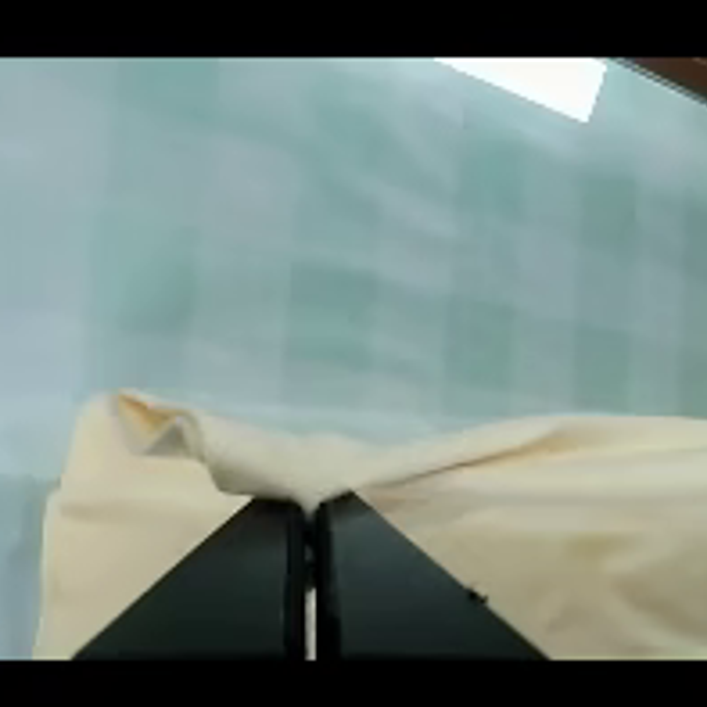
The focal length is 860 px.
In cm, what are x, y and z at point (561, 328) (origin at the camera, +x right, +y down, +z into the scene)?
(9.9, -1.2, 41.6)

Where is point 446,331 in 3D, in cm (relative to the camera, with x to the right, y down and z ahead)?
(4.0, -0.9, 37.7)

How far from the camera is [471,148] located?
15.48 inches

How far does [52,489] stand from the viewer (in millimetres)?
279

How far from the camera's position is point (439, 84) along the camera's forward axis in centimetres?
38.6

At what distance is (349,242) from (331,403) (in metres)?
0.067

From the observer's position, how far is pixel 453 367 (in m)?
0.377

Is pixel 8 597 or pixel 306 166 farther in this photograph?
pixel 306 166

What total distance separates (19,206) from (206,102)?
0.082 m

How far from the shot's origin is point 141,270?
0.303 m

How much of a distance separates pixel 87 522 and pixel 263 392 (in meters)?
0.082

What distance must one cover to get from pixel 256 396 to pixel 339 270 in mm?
63

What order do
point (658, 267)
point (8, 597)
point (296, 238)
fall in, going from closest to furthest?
point (8, 597)
point (296, 238)
point (658, 267)

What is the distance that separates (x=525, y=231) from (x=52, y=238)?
0.219 m

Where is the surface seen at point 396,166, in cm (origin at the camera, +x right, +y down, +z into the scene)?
(1.8, -7.9, 36.8)

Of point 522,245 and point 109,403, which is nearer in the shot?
point 109,403

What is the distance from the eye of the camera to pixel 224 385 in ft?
1.038

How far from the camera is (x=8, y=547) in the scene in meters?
0.270

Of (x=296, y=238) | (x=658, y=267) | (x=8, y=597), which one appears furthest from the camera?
(x=658, y=267)

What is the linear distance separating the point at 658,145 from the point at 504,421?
18.6cm

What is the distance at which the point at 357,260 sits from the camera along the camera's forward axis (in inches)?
13.93

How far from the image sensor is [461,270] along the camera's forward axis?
1.260 ft

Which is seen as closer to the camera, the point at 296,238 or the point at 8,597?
the point at 8,597
